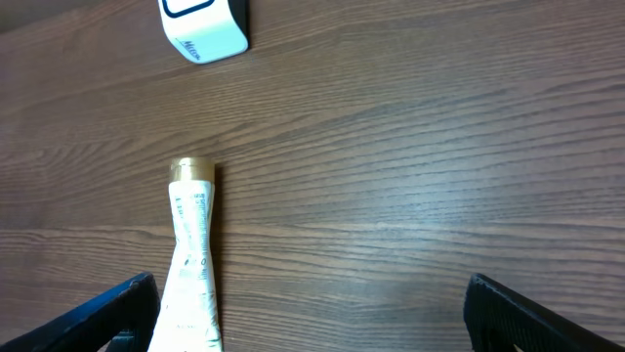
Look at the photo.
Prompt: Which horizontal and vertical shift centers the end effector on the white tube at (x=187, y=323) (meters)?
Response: 0.121 m left and 0.190 m down

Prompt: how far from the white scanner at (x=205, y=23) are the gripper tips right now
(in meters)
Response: 0.348 m

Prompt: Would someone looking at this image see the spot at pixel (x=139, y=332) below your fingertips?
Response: yes

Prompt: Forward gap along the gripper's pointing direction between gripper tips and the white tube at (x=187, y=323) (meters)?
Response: 0.148 m

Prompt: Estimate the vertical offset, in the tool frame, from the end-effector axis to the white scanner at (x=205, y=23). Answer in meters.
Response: 0.078 m up

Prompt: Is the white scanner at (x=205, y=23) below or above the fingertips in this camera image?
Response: above

